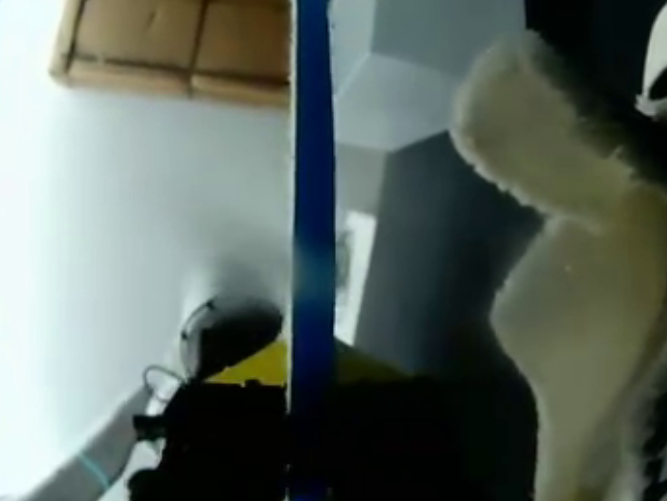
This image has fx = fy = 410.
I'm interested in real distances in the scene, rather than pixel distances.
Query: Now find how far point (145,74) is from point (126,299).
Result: 0.88 m
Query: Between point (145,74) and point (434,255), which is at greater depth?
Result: point (145,74)
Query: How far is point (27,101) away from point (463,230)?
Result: 1.79 m
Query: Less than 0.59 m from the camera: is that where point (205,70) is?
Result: no
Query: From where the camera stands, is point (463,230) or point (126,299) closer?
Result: point (463,230)
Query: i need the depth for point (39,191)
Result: 1.37 m
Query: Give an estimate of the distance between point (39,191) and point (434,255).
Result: 1.63 m
